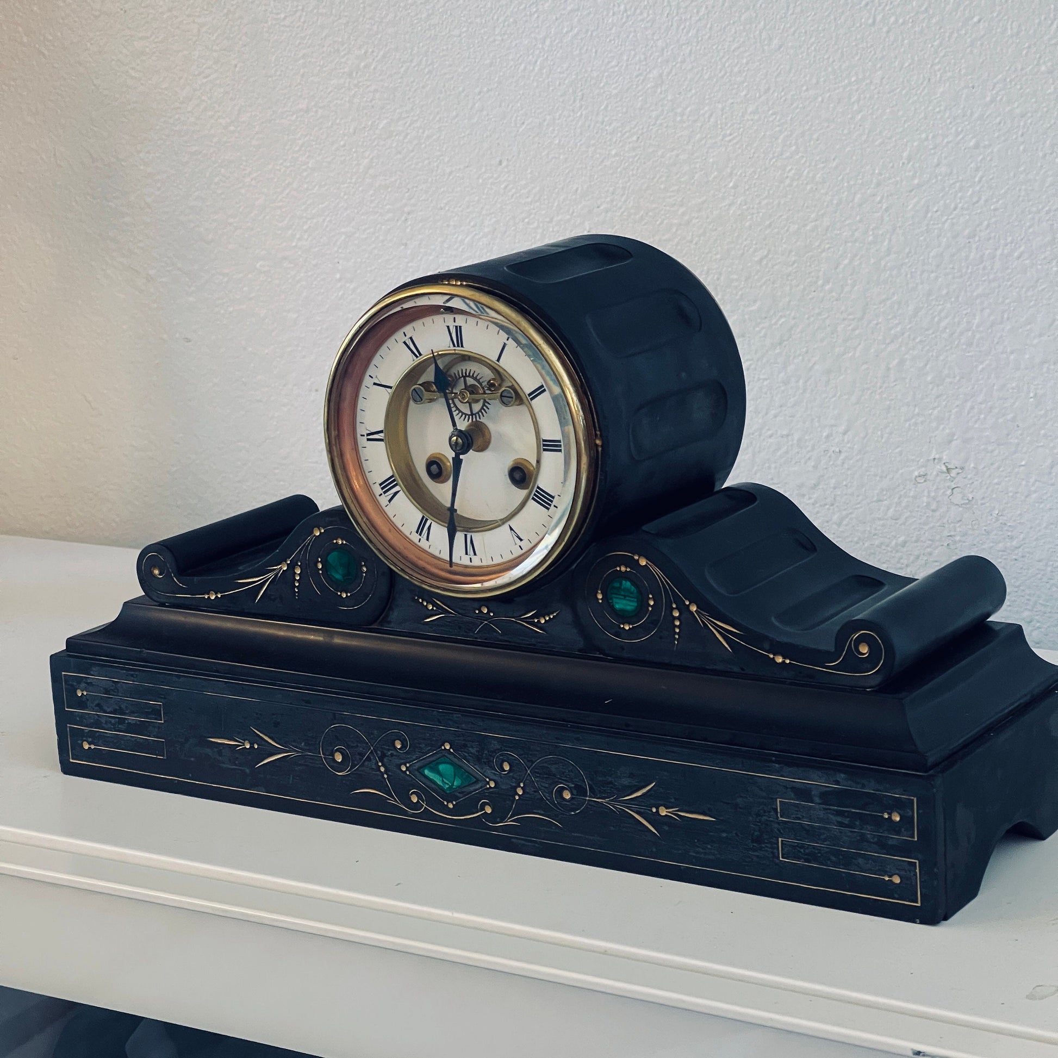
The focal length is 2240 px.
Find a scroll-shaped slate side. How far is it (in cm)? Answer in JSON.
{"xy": [773, 596], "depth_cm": 107.2}
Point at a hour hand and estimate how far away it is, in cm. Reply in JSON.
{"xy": [443, 389], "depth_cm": 107.1}
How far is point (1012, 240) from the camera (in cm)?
134.9
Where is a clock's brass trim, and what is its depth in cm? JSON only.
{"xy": [387, 530], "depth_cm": 109.5}
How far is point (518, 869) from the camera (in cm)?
107.2
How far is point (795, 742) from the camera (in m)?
1.012
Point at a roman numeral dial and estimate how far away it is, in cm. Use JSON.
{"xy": [459, 439], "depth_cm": 106.6}
